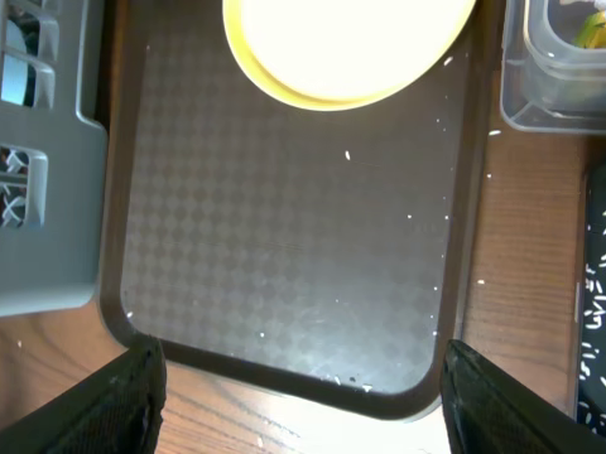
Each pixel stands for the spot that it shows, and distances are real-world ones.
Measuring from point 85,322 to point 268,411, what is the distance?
19.9cm

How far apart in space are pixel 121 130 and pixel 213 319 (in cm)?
19.0

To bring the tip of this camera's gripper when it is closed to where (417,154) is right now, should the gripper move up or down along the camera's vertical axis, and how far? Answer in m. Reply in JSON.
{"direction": "up", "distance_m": 0.085}

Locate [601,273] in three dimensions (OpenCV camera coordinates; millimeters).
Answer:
(178, 27, 245)

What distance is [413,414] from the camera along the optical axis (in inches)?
10.93

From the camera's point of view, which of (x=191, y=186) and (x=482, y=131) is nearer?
(x=482, y=131)

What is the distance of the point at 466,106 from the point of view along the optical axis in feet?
0.898

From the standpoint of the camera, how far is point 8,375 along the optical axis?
0.421 meters

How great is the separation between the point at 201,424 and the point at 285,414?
0.080 meters

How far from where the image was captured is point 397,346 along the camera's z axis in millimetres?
287

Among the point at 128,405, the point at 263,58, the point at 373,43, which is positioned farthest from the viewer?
the point at 263,58

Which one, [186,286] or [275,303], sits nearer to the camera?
[275,303]

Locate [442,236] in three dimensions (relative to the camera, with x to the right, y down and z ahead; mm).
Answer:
(94, 6, 278)

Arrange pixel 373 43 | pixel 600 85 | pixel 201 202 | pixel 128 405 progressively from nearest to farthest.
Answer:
pixel 128 405, pixel 600 85, pixel 373 43, pixel 201 202

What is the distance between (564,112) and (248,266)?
0.787 feet

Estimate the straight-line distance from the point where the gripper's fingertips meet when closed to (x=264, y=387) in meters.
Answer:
0.242

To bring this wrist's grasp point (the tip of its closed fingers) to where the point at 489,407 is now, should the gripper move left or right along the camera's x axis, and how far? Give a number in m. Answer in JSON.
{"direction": "right", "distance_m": 0.037}

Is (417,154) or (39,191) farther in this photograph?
(39,191)

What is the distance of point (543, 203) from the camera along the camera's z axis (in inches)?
10.24

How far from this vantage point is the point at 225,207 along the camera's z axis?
335mm

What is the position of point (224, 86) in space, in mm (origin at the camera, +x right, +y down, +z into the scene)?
(-65, -116, 336)

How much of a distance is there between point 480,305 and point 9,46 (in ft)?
1.260

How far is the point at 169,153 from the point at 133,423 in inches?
11.72

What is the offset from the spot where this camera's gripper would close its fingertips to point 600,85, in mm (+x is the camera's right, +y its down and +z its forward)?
(143, -102, 100)

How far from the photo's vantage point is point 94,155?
36.7cm

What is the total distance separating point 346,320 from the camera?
299 millimetres

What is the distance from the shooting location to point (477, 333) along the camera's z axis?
0.890 ft
